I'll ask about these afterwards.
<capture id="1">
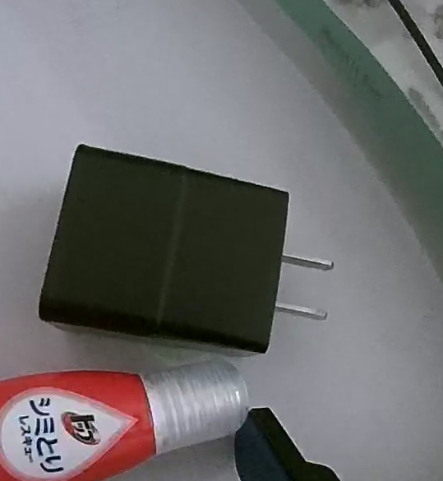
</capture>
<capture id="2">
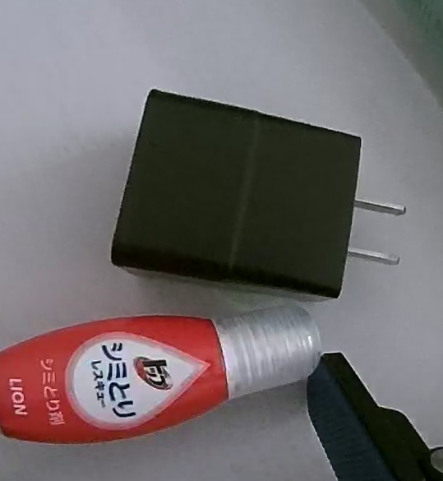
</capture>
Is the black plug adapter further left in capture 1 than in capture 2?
yes
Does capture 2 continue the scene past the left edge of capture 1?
yes
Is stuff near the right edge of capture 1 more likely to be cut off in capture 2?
yes
